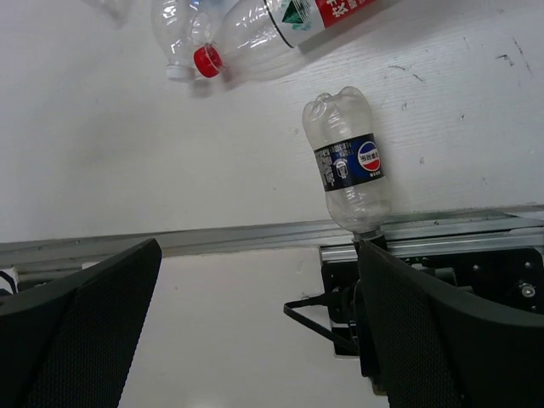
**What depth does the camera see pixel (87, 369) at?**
Around 9.2 centimetres.

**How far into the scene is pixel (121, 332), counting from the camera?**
I'd say 11.2 centimetres.

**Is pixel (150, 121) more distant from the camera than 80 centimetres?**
No

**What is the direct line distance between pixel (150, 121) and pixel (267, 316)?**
30.0 centimetres or so.

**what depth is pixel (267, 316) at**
41.2 centimetres, roughly.

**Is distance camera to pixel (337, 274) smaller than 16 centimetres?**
No

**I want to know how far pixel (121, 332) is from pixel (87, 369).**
2.0 centimetres or so.

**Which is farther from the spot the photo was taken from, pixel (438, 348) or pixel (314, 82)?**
I think pixel (314, 82).

